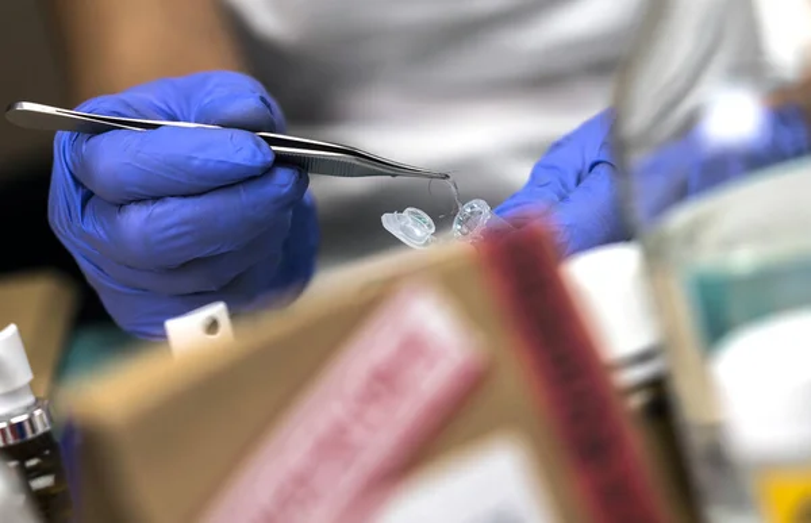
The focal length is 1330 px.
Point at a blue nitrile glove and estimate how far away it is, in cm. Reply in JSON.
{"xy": [184, 204], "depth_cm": 45.7}
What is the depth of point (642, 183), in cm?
27.6
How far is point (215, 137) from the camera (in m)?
0.45
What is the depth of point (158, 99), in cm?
52.0
